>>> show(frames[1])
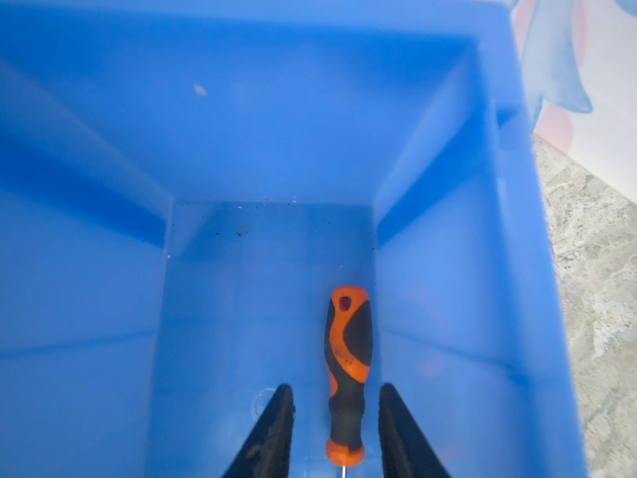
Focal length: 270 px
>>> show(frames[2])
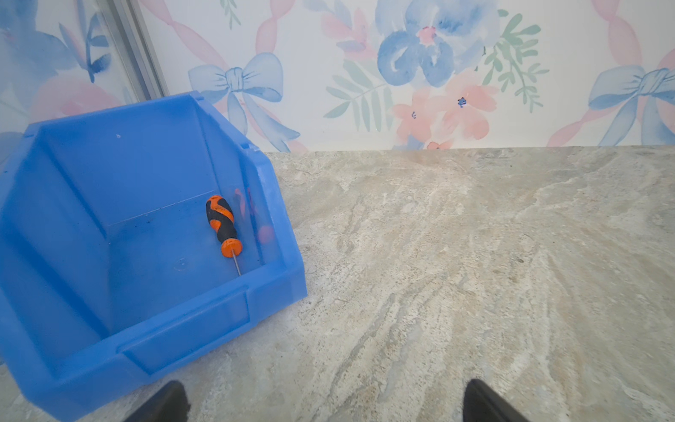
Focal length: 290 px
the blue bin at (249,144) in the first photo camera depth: 11 centimeters
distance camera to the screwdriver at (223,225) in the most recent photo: 28 centimeters
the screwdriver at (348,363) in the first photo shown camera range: 13 centimeters
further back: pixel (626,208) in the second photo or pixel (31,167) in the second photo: pixel (626,208) in the second photo
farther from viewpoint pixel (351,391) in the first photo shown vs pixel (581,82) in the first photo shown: pixel (581,82) in the first photo shown
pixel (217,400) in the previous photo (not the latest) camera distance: 15 centimeters
